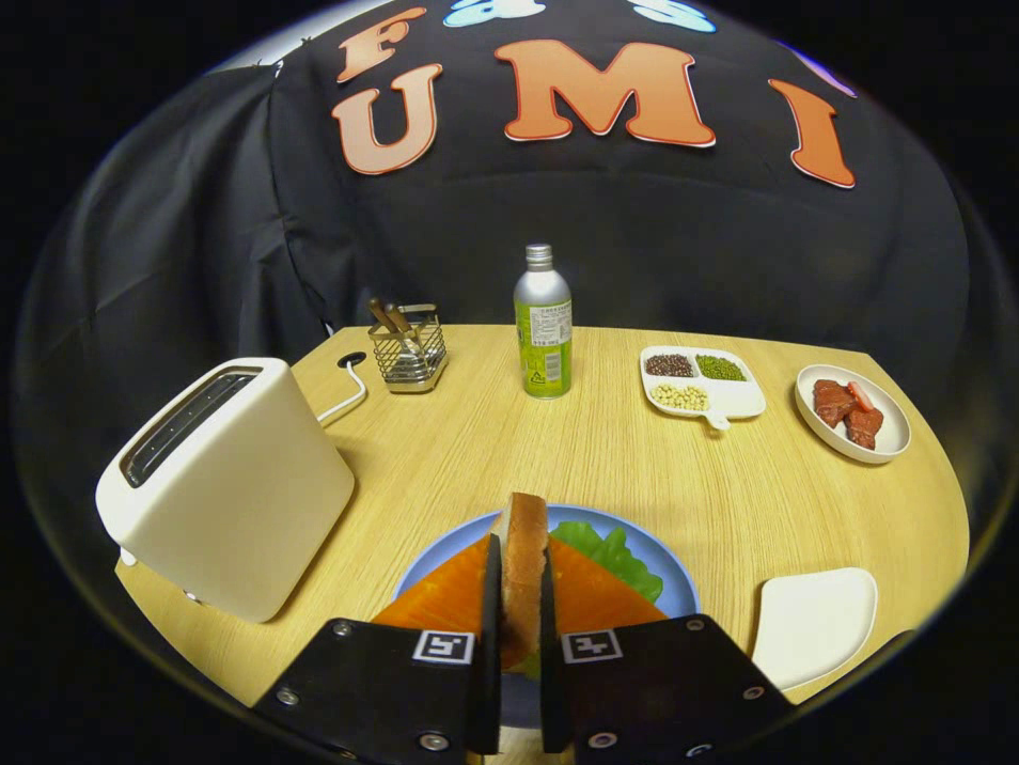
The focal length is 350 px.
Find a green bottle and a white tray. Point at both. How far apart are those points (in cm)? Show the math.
Green bottle: at (541, 290), depth ≈ 35.2 cm
White tray: at (736, 396), depth ≈ 37.8 cm
Offset in the image plane ≈ 27.9 cm
Depth offset = 37.8 - 35.2 = 2.6 cm
Distance = √(offset in the image plane² + depth offset²) = √(27.9² + 2.6²) = 28.0 cm
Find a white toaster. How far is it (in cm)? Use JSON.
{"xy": [228, 482], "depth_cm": 16.1}
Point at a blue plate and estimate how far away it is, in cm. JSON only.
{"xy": [678, 602], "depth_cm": 18.1}
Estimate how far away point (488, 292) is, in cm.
70.9
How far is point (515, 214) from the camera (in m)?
0.569
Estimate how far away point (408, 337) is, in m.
0.414
